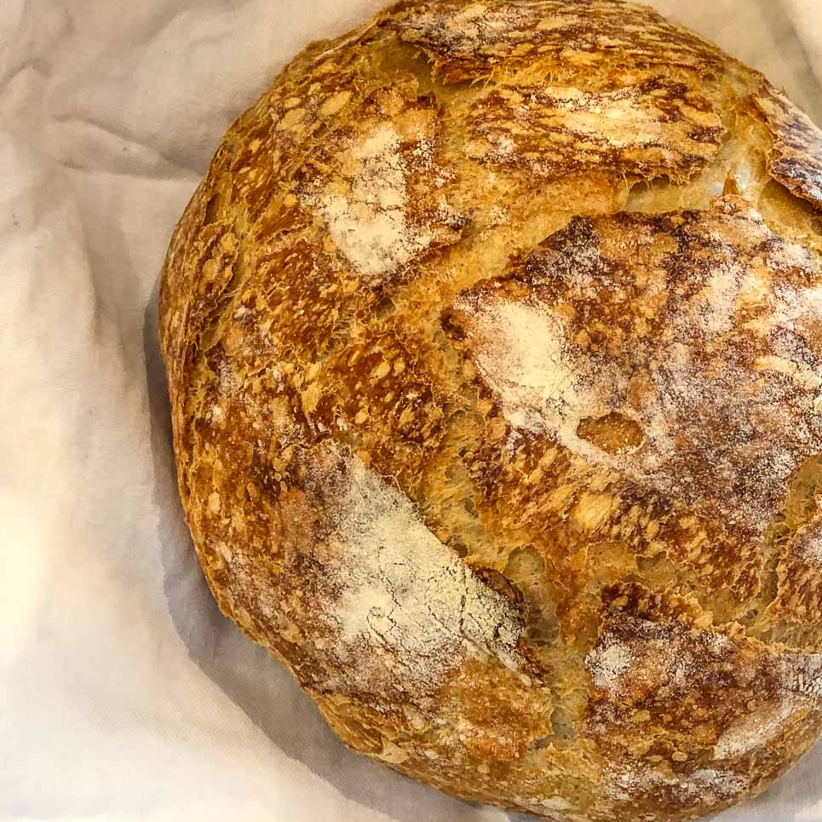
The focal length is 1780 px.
Along the camera's viewing axis, the floured crust at (556, 407) is 45.5 cm out.
The spot at pixel (199, 76) lies at a distance from the floured crust at (556, 407) of about 17.9 cm.
From where the picture was taken, the spot at pixel (199, 76) is about 55.3 cm away.
The spot at pixel (370, 401) lies at roughly 46.1 cm from the camera.
The spot at pixel (483, 241) lies at a distance from the spot at pixel (370, 401) of about 5.1 cm.
Looking through the camera, the spot at pixel (483, 241) is about 46.5 cm away.
